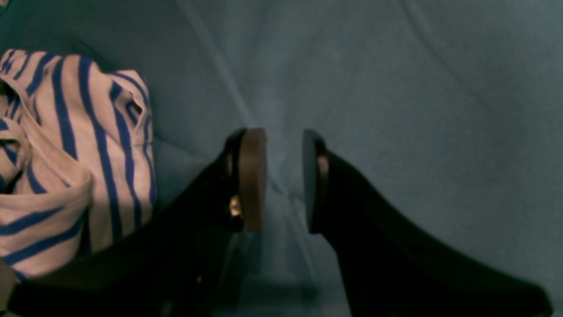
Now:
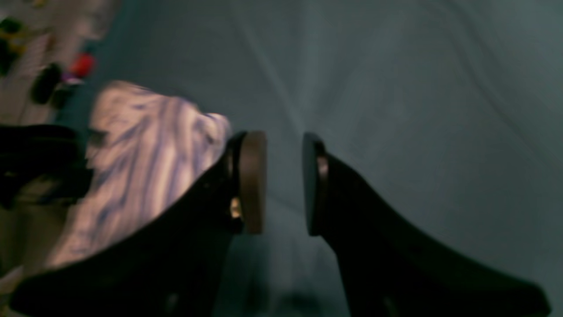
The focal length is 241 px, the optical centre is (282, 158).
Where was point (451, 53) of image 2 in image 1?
out of view
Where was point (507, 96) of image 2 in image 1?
[430, 28]
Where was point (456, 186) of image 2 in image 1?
[383, 126]
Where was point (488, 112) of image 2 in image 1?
[412, 46]
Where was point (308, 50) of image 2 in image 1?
out of view
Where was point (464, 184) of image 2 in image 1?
[390, 124]
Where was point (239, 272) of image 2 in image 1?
hidden
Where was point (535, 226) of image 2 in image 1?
[452, 157]
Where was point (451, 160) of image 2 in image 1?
[378, 101]
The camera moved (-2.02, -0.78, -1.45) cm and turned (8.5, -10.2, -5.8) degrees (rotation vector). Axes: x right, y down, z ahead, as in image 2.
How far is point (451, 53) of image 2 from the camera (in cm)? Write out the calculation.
Same point in image 1: out of view, so can't triangulate
Depth ≈ 16.2 cm
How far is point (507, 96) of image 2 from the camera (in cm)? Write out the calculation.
Same point in image 1: (430, 28)
Lens distortion: small
Without the rotation = (430, 28) rotated by (-8.5, 10.2, 5.8) degrees = (496, 75)
Disparity in y = 75 - 96 = -21 px
Pixels from centre = 75 - 158 = -83 px
Depth = (focal length × move down - pixels from centre × move ahead) / disparity = (241 × (-0.78) - (-83) × (-1.45)) / (-21) = (-187.98 - 120.35) / (-21) = -308.33 / (-21) = 14.7 cm
